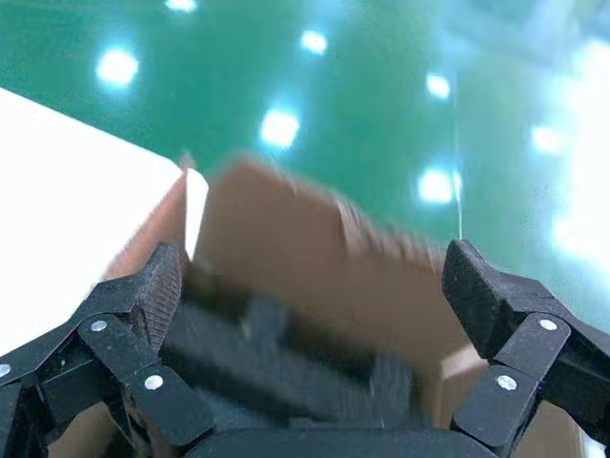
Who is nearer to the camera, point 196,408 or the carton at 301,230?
Point 196,408
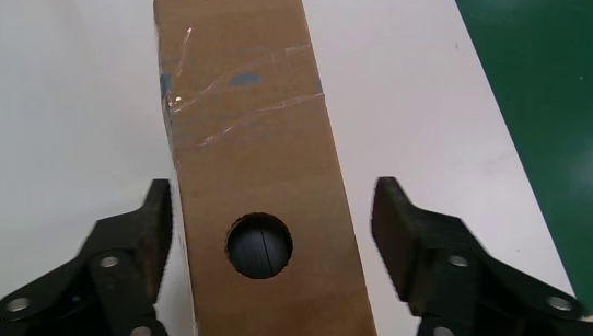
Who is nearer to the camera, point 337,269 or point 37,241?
Point 337,269
